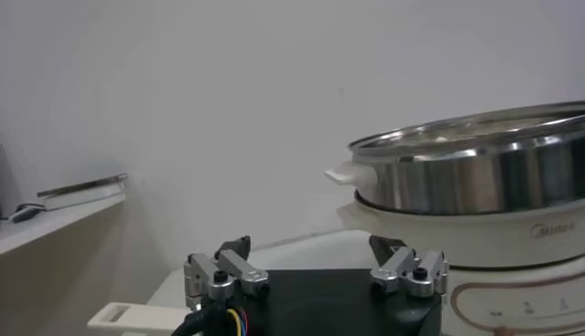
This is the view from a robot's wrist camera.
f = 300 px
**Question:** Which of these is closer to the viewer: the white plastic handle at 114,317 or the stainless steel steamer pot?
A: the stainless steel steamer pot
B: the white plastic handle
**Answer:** A

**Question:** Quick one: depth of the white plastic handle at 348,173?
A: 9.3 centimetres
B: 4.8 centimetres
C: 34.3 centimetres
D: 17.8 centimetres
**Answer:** C

